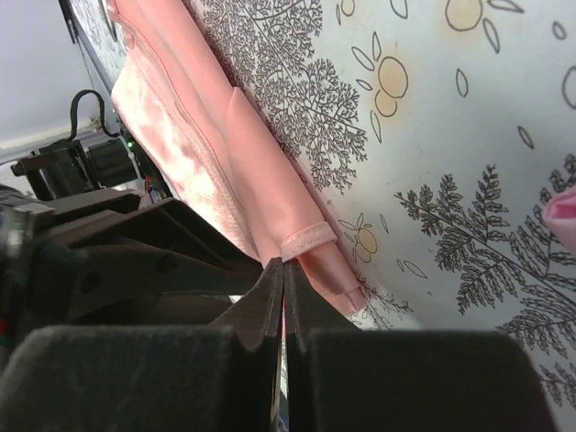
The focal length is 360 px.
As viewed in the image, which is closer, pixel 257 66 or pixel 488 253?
pixel 488 253

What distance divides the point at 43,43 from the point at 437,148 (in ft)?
2.485

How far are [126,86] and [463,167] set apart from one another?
27.3cm

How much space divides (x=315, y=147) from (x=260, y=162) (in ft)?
0.084

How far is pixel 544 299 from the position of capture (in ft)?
0.275

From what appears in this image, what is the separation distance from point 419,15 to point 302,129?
66 millimetres

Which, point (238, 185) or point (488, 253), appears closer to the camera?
point (488, 253)

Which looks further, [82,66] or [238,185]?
[82,66]

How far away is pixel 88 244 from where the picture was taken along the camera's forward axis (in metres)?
0.123

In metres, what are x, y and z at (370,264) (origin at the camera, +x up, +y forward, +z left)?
(-0.019, 0.140, -0.032)

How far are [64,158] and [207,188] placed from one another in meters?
0.295

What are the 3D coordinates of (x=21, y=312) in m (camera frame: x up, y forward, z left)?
(-0.030, 0.110, 0.082)

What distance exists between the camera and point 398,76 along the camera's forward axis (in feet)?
0.311

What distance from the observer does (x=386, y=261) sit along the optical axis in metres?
0.130

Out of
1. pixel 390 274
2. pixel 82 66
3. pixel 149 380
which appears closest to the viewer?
pixel 149 380

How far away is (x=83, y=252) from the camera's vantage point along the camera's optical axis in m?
0.111

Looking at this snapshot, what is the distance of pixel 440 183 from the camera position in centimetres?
9.6

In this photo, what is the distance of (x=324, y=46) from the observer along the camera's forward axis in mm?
114

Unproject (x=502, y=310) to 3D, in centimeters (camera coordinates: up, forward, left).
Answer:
(-2.5, 9.5, -5.7)

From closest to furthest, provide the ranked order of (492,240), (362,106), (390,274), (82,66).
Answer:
(492,240), (362,106), (390,274), (82,66)

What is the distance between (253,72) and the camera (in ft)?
0.517

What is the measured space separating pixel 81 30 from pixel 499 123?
66.1cm

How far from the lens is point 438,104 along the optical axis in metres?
0.088
